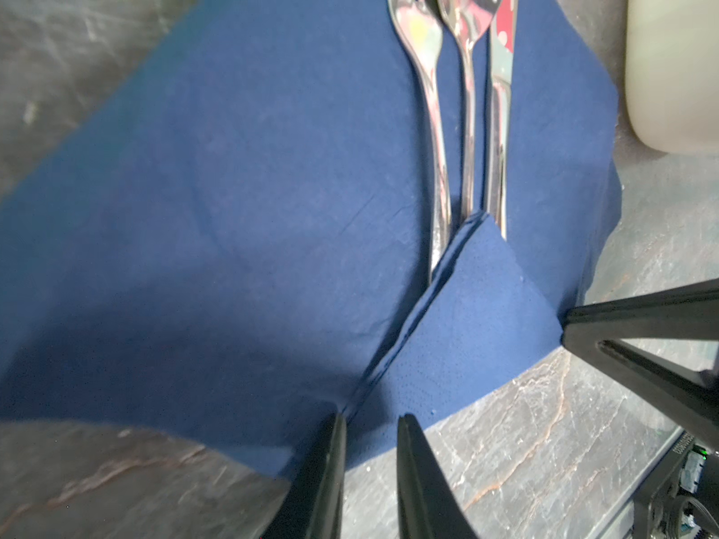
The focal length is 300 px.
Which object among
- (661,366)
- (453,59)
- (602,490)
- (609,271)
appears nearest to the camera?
(453,59)

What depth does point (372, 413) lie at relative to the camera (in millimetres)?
101

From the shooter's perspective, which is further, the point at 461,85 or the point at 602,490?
the point at 602,490

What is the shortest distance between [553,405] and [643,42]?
0.193 meters

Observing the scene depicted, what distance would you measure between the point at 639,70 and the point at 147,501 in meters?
0.273

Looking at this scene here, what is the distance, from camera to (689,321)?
115 millimetres

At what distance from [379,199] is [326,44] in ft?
0.136

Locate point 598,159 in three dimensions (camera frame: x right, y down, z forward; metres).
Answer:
(0.127, -0.055, 0.155)

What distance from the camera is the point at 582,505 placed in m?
0.198

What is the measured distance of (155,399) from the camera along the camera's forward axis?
72mm

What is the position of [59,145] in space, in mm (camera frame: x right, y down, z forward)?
(-61, -23, 62)

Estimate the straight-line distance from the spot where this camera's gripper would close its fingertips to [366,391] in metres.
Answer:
0.012

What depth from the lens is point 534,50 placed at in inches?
4.80

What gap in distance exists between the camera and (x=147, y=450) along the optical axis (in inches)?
2.95

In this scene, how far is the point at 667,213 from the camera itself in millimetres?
228

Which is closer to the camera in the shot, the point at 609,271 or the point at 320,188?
the point at 320,188

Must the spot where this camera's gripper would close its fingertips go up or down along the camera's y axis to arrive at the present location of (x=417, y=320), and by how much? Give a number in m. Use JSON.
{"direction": "up", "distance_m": 0.032}

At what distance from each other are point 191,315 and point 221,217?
23 mm

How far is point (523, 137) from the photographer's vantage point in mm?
124

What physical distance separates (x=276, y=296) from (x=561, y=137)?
0.473ft

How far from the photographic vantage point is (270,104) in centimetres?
7.5

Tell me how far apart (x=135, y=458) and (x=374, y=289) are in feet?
0.235

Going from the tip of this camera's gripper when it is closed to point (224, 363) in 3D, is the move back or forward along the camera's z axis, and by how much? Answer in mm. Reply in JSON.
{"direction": "back", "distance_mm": 17}

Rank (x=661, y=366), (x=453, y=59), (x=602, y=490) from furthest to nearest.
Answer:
(x=602, y=490) → (x=661, y=366) → (x=453, y=59)

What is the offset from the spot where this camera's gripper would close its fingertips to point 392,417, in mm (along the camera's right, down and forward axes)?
(10, 0, 10)

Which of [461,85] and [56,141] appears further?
[461,85]

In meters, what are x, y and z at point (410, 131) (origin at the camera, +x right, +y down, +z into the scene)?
(0.017, -0.042, 0.096)
